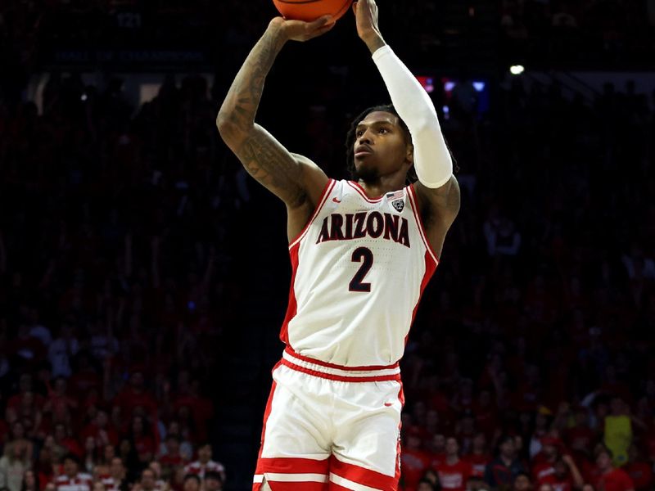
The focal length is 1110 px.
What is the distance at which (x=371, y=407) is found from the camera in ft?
14.4

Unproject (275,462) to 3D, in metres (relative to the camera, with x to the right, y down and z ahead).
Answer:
(-0.20, 0.84, 4.30)

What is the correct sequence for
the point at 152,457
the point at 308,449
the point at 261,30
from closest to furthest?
the point at 308,449 < the point at 152,457 < the point at 261,30

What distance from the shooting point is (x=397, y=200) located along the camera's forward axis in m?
4.63

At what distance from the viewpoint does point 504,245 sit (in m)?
14.6

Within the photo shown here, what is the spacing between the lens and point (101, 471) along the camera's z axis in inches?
445

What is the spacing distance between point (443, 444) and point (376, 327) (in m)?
7.55

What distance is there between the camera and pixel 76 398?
1258 cm

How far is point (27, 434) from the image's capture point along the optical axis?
11844 mm

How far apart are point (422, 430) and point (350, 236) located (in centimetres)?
775

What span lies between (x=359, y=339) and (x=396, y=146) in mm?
889

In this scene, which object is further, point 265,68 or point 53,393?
point 53,393

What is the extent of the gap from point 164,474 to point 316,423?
24.1 feet

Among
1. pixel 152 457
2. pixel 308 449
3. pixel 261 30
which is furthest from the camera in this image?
pixel 261 30

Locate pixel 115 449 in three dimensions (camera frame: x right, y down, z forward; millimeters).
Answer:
(-2246, 2168, 11781)

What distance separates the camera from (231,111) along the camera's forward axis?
4.39m

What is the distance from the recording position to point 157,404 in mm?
12609

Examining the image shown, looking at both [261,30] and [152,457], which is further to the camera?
[261,30]

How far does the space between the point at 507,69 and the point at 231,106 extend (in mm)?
14016

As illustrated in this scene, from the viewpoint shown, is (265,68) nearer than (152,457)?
Yes

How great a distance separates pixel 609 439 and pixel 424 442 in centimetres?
205

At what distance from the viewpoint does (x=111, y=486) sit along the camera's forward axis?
11.2 meters

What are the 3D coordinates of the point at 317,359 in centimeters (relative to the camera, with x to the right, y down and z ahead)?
(-4, 46, 445)
